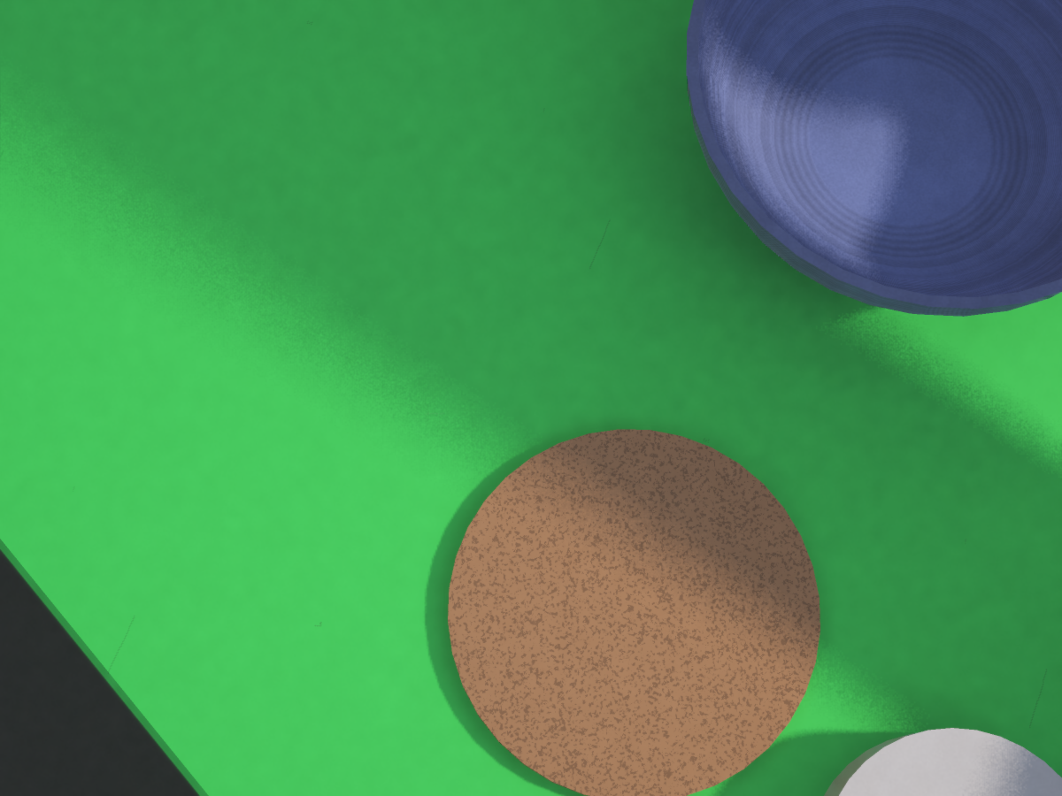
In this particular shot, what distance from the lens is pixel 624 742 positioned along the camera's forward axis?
38.7 centimetres

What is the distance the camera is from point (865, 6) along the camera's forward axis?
0.442m

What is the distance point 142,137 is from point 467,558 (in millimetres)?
156

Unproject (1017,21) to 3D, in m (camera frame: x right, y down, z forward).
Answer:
(0.141, -0.109, 0.436)

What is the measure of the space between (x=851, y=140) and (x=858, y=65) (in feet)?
0.080

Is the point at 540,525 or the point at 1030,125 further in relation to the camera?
the point at 1030,125

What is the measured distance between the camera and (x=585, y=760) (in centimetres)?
38.6

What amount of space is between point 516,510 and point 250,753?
93 millimetres

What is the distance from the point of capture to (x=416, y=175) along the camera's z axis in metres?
0.434

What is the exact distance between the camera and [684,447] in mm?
409

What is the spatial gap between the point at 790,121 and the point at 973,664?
6.34 inches

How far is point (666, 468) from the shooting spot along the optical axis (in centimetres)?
40.7

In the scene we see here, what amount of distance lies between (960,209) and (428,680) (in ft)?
0.657

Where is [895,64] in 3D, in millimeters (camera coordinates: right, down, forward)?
(107, -98, 442)

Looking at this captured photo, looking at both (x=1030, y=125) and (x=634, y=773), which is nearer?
(x=634, y=773)

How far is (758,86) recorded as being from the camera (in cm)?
43.2

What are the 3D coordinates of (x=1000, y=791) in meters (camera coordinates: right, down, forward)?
(0.116, 0.097, 0.371)

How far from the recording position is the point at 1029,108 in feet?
1.430

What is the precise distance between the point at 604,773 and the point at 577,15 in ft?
0.722

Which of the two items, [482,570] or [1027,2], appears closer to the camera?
[482,570]

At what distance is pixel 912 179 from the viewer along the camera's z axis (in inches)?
17.00
